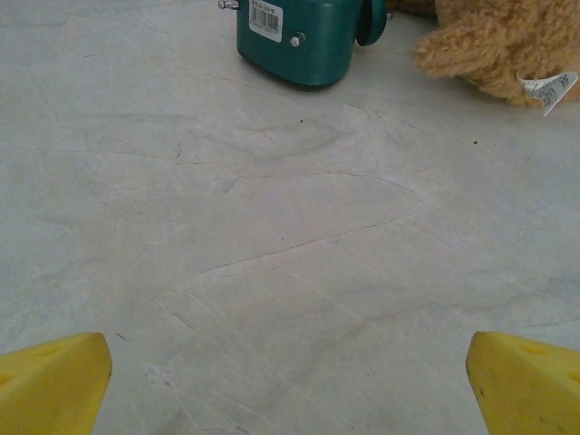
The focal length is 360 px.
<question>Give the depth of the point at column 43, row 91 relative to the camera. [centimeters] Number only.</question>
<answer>24.1</answer>
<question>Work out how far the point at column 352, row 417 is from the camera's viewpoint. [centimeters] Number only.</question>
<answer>12.5</answer>
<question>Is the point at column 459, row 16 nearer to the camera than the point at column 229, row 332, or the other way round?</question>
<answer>point at column 229, row 332</answer>
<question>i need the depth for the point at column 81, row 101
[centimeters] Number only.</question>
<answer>23.4</answer>
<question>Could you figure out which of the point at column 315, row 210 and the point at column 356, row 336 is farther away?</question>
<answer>point at column 315, row 210</answer>
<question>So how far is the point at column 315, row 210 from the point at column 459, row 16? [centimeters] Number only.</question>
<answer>14.6</answer>
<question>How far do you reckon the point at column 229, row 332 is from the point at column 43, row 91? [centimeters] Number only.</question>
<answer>21.8</answer>
